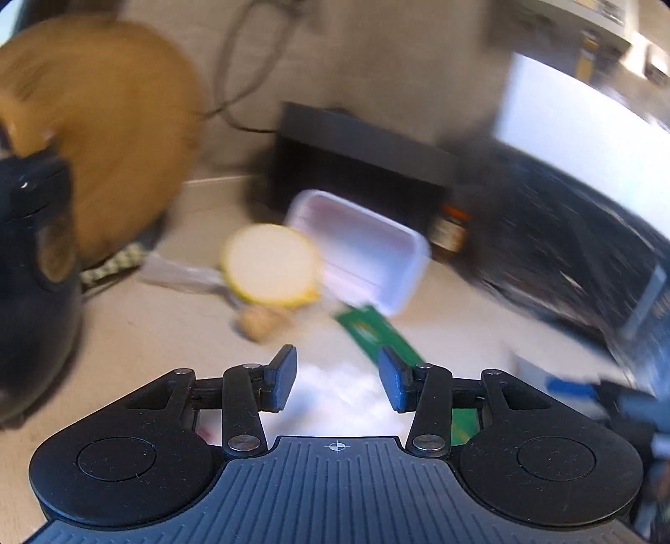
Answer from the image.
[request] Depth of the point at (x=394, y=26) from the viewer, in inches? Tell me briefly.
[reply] Approximately 22.7 inches.
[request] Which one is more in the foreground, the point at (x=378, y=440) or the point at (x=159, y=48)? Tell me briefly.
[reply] That would be the point at (x=378, y=440).
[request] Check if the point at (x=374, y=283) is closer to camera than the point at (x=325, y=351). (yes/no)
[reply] No.
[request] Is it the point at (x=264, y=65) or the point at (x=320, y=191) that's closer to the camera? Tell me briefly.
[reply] The point at (x=320, y=191).
